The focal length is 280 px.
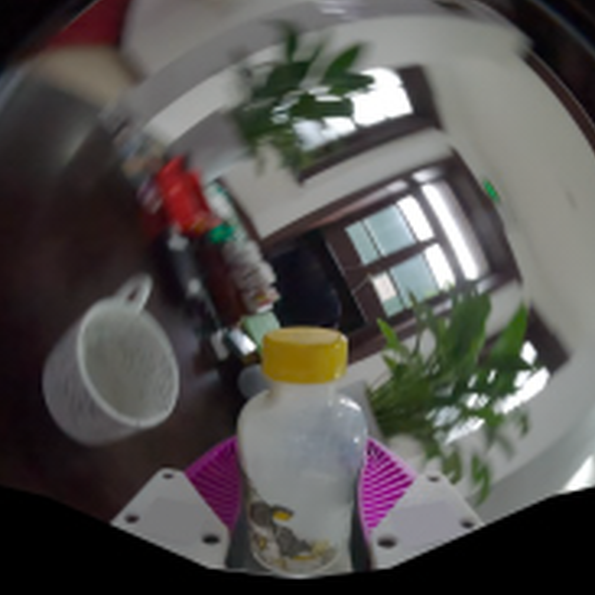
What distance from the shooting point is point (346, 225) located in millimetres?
3445

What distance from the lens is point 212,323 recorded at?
16.46 inches

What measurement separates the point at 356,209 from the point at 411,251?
2.800ft

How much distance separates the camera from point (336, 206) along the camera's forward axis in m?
3.138

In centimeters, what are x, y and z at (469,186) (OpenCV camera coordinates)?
(206.5, -138.8, 278.7)

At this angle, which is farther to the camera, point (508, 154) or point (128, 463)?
point (508, 154)

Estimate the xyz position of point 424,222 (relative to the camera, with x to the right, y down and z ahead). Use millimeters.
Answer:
(1581, -966, 3246)

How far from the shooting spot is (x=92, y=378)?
18.6 cm

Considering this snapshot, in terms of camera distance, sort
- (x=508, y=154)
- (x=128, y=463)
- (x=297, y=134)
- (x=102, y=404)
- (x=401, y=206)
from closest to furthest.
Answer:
(x=102, y=404) → (x=128, y=463) → (x=297, y=134) → (x=508, y=154) → (x=401, y=206)

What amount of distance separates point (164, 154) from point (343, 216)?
3048 millimetres

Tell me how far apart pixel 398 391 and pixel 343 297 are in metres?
0.591

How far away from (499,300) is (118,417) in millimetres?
3606

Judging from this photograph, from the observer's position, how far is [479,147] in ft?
8.544

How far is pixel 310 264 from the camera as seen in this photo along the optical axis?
1001 millimetres

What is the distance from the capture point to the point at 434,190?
3199 millimetres

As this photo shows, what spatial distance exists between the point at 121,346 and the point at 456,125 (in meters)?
4.093

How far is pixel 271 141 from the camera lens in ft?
1.901

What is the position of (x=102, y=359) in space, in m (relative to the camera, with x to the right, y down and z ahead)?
(-0.172, 0.050, 0.203)

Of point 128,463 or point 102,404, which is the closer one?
point 102,404

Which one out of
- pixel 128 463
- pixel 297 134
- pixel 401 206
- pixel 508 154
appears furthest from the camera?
pixel 401 206

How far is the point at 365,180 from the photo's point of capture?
3.055 m

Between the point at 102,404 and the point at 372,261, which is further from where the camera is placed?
the point at 372,261

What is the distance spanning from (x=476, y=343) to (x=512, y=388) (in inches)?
5.65
